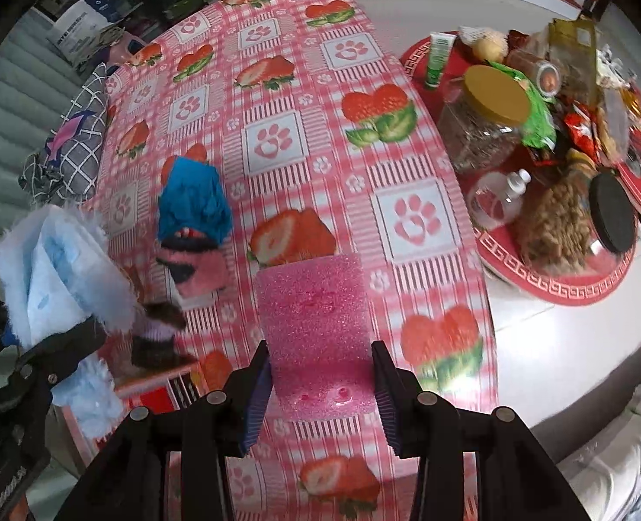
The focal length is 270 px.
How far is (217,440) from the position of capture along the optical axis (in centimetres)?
5.8

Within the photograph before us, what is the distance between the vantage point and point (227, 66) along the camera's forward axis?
311 mm

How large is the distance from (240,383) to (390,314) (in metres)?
0.17

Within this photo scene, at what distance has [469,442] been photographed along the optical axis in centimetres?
5.8

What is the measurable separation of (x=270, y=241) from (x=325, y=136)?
0.13 metres

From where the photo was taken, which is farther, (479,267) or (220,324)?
(220,324)

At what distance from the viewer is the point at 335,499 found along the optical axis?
0.19 m

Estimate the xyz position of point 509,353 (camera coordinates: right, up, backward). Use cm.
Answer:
(38.2, -18.0, -41.5)

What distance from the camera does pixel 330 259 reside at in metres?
0.10

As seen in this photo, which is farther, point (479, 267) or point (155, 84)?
point (155, 84)

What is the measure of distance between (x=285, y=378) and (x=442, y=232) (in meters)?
0.19

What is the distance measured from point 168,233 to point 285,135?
0.530 ft

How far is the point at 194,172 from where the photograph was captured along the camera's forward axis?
0.24 m

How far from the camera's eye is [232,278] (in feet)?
0.85

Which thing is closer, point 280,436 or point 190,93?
point 280,436

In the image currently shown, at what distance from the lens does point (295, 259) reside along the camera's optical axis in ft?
0.82

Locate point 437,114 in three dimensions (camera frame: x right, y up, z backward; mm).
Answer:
(220, 283, -420)
